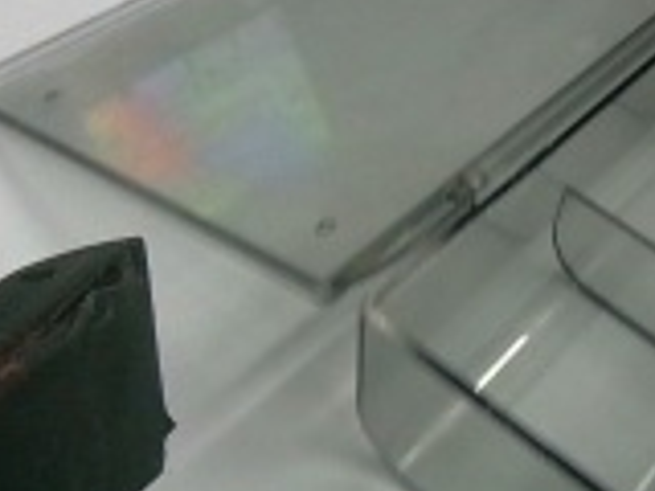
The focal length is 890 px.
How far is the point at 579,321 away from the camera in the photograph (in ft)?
0.614

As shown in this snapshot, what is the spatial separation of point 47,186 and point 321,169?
60mm

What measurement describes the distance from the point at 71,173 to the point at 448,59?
0.100 meters

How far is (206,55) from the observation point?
0.240 metres

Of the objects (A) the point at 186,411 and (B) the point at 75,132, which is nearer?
(A) the point at 186,411

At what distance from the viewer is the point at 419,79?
9.30 inches

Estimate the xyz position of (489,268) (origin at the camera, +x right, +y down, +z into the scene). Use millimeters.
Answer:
(33, 5, 177)

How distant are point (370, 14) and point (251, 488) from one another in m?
0.141

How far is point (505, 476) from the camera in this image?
135 mm

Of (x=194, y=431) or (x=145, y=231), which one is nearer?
(x=194, y=431)

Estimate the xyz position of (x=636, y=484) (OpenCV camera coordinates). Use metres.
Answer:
(0.060, 0.047, 0.165)

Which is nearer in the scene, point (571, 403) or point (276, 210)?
point (571, 403)

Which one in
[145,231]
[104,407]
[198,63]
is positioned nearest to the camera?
[104,407]

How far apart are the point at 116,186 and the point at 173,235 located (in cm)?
1.9

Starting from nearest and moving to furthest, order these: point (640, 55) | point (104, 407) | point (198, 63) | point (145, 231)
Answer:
point (104, 407)
point (640, 55)
point (145, 231)
point (198, 63)

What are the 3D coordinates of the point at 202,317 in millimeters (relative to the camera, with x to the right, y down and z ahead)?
(-24, 15, 190)

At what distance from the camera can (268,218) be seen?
20.6 centimetres

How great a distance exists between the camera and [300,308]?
0.628 feet

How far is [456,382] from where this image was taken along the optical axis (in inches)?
5.07

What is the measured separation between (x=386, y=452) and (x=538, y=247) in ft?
0.188

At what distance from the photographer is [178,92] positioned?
23.1 centimetres

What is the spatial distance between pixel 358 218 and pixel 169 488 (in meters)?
0.073

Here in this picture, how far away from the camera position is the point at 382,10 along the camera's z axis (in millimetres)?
254
